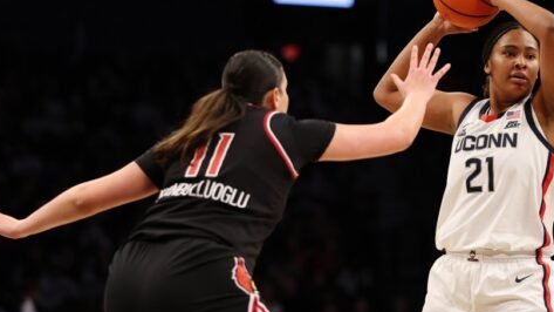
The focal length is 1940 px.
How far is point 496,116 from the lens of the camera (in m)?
9.51

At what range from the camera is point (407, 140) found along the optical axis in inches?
298

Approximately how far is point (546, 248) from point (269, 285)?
19.0 metres

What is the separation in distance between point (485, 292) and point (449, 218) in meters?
0.57

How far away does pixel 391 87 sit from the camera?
34.5 ft

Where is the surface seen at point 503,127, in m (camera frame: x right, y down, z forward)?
(1.09, -0.14, 9.33)

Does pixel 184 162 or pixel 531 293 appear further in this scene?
pixel 531 293

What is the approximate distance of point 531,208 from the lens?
902 cm

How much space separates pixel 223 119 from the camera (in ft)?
23.9

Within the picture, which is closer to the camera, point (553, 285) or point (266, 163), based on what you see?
point (266, 163)

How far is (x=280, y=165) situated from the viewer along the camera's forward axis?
23.7 ft

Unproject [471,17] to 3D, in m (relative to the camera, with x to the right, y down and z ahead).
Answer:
(0.99, -0.71, 9.91)

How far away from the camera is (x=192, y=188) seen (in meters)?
7.18

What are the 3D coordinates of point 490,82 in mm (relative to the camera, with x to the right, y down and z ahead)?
(1067, -366, 9717)

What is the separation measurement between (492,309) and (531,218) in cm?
46

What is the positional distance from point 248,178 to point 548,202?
2412mm

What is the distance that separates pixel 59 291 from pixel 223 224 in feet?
63.0

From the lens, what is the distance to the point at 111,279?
7.13 meters

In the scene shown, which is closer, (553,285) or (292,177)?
(292,177)

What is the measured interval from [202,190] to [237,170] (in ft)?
0.49

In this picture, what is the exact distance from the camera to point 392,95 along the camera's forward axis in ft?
34.5
